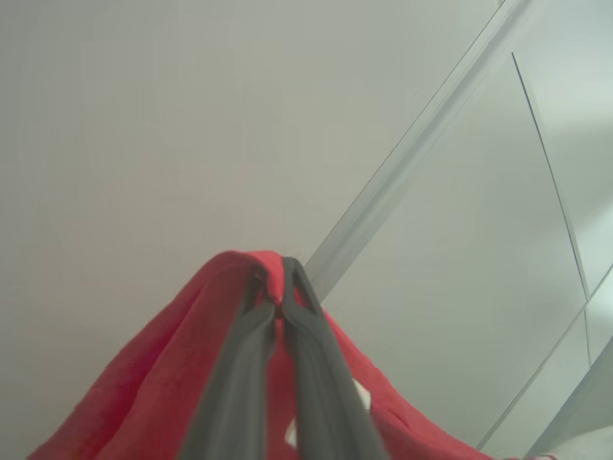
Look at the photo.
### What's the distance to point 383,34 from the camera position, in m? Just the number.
0.341

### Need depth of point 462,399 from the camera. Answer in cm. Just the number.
82.5

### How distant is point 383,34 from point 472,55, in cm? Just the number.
15.5

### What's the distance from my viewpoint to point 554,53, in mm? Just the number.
512

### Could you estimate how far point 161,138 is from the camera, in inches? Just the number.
10.9

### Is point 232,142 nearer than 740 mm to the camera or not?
yes

